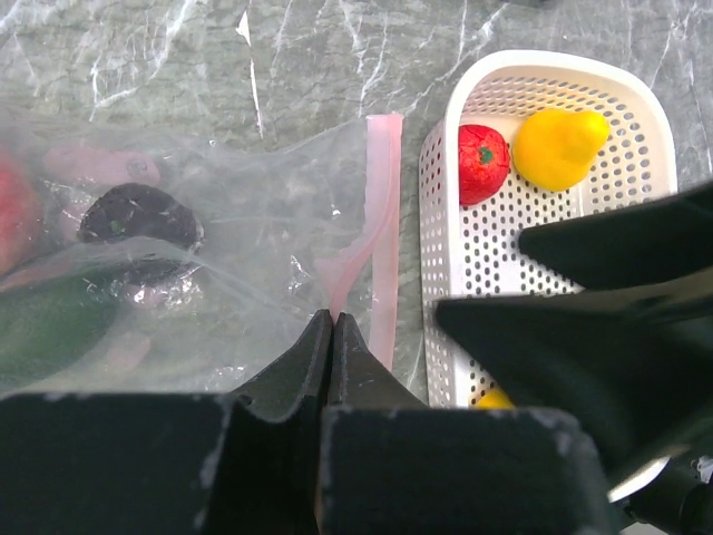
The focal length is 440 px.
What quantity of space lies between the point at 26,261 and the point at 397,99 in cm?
30.6

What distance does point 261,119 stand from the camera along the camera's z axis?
1.107ft

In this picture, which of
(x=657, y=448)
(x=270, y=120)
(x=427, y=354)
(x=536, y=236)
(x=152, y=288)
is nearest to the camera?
(x=657, y=448)

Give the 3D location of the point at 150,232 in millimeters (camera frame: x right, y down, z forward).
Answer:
(-145, -27, 308)

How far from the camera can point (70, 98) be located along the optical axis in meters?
0.290

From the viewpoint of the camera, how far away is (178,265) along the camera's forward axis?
0.315 meters

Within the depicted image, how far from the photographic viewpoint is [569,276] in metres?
0.217

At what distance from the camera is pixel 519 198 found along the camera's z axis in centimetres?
42.4

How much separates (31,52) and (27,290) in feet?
0.510

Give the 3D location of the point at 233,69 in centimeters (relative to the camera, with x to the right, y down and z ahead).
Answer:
(-9.3, -15.3, 33.0)

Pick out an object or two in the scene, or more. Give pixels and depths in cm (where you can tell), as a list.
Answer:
- clear zip-top bag [233,234]
- dark avocado [140,212]: 30.6 cm
- red strawberry [481,162]: 33.0 cm

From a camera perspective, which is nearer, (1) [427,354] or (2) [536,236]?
(2) [536,236]

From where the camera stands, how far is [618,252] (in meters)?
0.198

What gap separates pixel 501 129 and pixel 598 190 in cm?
12.1

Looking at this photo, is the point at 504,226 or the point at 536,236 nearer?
the point at 536,236

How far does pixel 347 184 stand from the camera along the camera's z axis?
0.363 metres

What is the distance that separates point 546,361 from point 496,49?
38.3cm

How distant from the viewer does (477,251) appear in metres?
0.407
